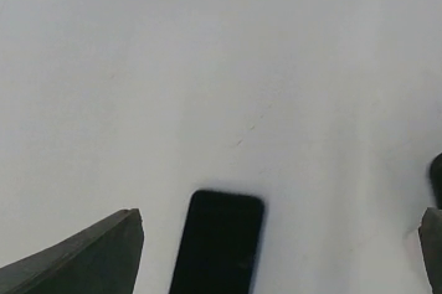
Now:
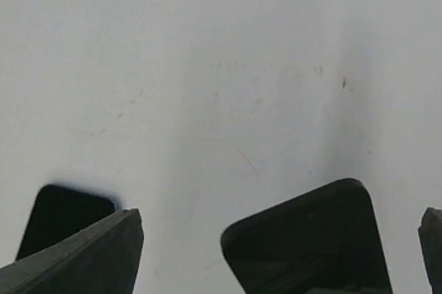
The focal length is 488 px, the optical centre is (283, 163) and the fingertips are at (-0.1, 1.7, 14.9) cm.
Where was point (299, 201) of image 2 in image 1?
out of view
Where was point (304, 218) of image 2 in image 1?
out of view
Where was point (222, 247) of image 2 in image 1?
[426, 181]
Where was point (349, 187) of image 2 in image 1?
out of view
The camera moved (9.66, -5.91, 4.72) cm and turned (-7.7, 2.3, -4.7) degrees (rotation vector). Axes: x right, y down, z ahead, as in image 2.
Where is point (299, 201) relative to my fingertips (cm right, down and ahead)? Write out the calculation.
Match in image 1: out of view, so can't triangulate
Depth ≈ 21.1 cm
Right of the camera = (x - centre x) · depth / focal length = (299 - 283) · 21.1 / 488 = 0.7 cm
Down from the camera = (y - centre y) · depth / focal length = (201 - 163) · 21.1 / 488 = 1.6 cm
Offset = (right, down, depth) - fingertips = (0.7, 1.6, 21.1) - (-0.1, 1.7, 14.9) = (0.8, -0.1, 6.2) cm
Is that point where the fingertips would close? no
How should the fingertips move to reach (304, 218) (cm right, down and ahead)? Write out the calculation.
Match in image 1: out of view, so can't triangulate
Depth ≈ 21.6 cm
Right of the camera = (x - centre x) · depth / focal length = (304 - 283) · 21.6 / 488 = 0.9 cm
Down from the camera = (y - centre y) · depth / focal length = (218 - 163) · 21.6 / 488 = 2.4 cm
Offset = (right, down, depth) - fingertips = (0.9, 2.4, 21.6) - (-0.1, 1.7, 14.9) = (1.0, 0.7, 6.7) cm
Is that point where the fingertips would close? no
